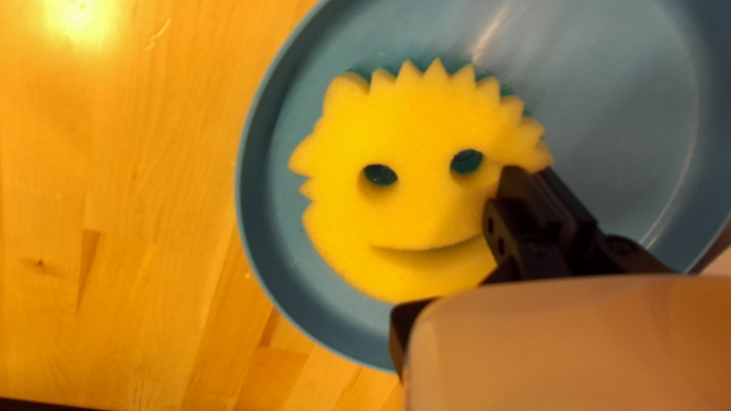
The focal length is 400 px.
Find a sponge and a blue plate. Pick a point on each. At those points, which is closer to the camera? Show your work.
Sponge: pixel (411, 137), depth ≈ 14.7 cm
Blue plate: pixel (610, 91), depth ≈ 19.2 cm
Compare the depths: 14.7 < 19.2
Closer: sponge
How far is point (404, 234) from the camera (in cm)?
16.3
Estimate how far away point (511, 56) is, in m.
0.179
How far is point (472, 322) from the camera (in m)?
0.071
